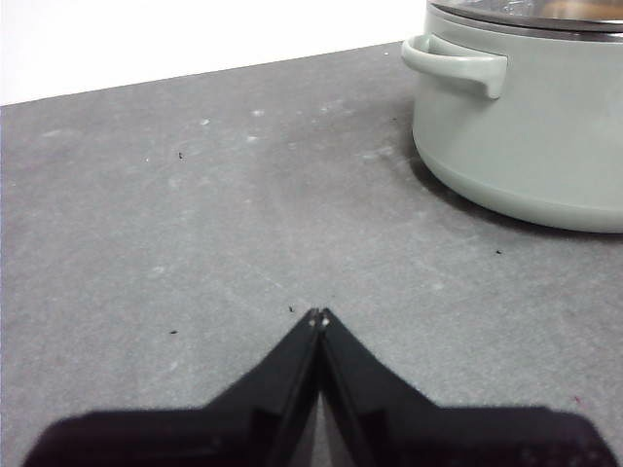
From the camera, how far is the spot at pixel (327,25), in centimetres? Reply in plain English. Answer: In camera coordinates, the spot at pixel (327,25) has a depth of 72.3 cm.
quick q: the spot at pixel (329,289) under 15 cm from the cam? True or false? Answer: False.
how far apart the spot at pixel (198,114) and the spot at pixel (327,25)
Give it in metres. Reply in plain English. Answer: The direct distance between the spot at pixel (198,114) and the spot at pixel (327,25) works out to 0.300 m.
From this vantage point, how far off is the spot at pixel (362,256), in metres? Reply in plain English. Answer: Along the camera's viewing axis, the spot at pixel (362,256) is 0.315 m out.
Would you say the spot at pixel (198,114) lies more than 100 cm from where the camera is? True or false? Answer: False.
